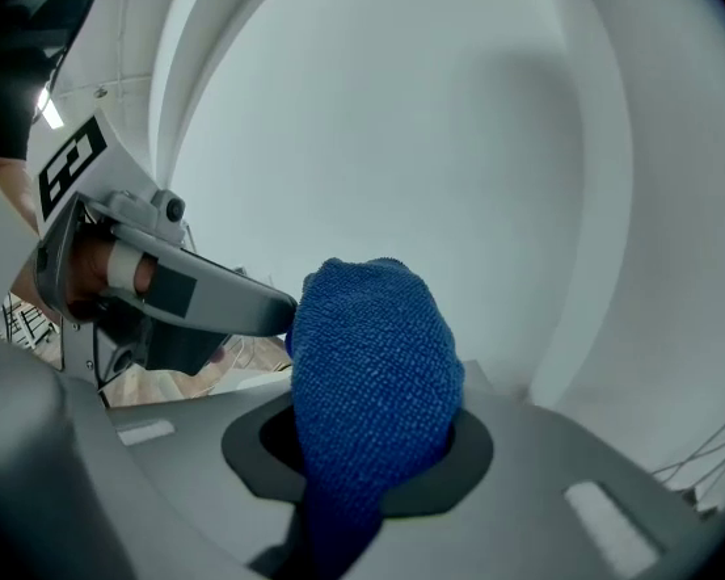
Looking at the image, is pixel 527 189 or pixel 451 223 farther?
pixel 451 223

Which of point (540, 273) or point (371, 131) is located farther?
point (371, 131)

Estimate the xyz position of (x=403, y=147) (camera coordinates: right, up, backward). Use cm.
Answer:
(6.4, 22.5, -26.7)

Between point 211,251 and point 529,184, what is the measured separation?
1.51 meters

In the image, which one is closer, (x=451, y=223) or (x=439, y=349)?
(x=439, y=349)

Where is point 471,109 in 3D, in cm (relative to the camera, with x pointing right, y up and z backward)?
(14.8, 24.3, -18.7)

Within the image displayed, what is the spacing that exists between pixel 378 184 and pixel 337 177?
0.10m

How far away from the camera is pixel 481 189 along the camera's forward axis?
23.3cm

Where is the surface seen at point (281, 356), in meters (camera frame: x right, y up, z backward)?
(-0.372, -0.306, -0.859)

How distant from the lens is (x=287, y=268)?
60.5cm

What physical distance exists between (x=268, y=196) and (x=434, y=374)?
0.63 m

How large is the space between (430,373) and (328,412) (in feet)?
0.12

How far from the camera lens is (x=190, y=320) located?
0.08m

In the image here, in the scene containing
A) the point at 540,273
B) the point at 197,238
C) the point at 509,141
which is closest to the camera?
the point at 509,141

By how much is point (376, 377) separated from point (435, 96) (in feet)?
1.15

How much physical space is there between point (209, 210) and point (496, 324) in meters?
1.33

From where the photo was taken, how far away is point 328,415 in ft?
0.20

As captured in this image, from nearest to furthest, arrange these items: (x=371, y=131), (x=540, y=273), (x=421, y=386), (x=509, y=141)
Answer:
(x=421, y=386) < (x=509, y=141) < (x=540, y=273) < (x=371, y=131)

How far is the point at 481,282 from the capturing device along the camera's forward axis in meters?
0.29

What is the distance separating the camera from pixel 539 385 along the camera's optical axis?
282mm

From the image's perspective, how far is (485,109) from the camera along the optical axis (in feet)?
0.58

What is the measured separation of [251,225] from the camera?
64.2cm

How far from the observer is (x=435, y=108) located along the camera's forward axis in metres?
0.21
